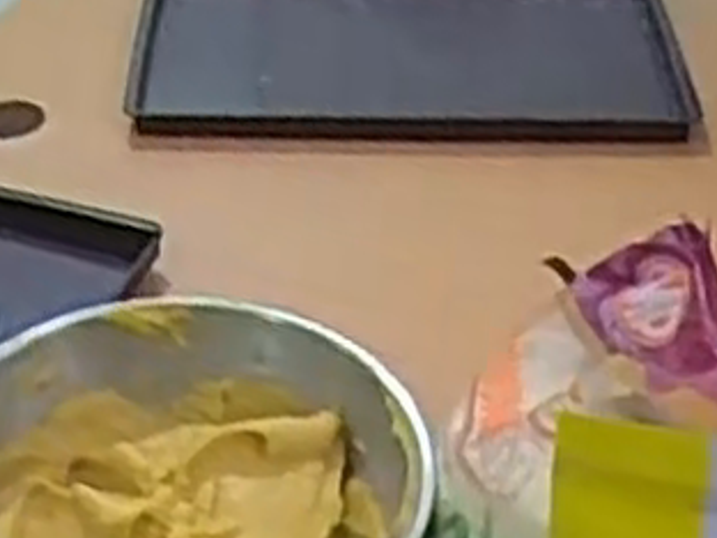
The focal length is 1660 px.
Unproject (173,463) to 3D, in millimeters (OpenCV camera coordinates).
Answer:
(-87, 91, 780)

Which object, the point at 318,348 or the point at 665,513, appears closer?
the point at 665,513

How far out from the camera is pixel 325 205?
1054 mm

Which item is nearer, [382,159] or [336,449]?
[336,449]

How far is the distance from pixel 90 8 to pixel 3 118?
173mm

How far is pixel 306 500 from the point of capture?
2.438 ft

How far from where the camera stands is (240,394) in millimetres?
795

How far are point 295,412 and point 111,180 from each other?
308mm

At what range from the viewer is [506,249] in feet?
3.403

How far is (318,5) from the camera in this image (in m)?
1.243

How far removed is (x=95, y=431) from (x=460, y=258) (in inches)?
12.75

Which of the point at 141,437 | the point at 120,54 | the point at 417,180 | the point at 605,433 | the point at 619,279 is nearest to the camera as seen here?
the point at 605,433

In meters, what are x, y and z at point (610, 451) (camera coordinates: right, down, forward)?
(0.083, 0.060, 0.565)

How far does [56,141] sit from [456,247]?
26.9cm

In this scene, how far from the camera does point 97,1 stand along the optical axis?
4.053 ft

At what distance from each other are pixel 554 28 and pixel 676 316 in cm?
58.0

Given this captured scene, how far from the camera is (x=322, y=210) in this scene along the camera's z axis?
105.4 centimetres

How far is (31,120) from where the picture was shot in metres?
1.090

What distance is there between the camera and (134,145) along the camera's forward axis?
3.474 ft

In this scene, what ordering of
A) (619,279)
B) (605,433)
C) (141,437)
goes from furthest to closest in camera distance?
(141,437) > (619,279) > (605,433)

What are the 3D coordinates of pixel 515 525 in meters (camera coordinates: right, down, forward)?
(0.061, 0.099, 0.662)

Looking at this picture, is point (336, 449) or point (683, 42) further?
point (683, 42)

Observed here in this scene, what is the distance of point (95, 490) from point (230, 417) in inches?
3.21
